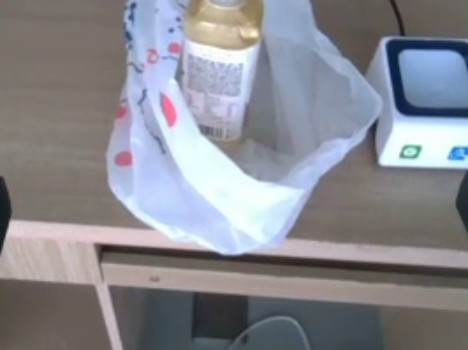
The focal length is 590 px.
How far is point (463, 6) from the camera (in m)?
0.644
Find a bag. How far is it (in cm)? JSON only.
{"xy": [222, 204], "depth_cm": 42.9}
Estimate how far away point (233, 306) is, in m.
1.175
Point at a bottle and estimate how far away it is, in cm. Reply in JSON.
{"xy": [226, 4], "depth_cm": 41.3}
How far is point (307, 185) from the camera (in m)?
0.408
